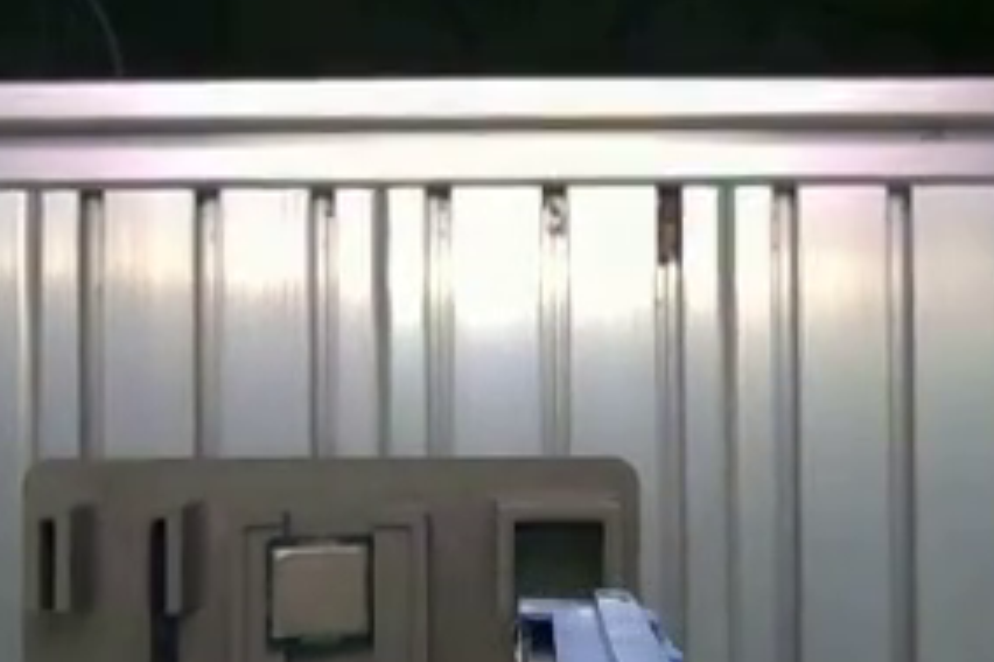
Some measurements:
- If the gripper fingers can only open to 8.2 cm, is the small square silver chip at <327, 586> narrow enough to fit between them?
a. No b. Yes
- b
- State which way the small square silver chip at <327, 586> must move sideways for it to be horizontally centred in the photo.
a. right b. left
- a
